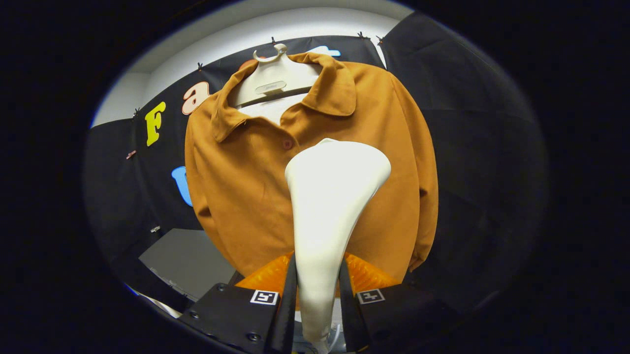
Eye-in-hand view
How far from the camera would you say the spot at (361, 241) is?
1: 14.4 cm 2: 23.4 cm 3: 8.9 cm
2
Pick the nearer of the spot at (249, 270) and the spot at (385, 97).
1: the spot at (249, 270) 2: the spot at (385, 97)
2
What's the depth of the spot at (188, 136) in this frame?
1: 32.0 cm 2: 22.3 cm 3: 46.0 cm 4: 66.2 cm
2
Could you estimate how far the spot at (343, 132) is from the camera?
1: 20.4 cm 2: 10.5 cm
1
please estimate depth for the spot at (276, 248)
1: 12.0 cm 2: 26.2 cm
2
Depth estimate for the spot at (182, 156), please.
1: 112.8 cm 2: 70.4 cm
2
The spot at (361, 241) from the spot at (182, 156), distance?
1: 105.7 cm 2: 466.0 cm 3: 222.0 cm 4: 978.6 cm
1
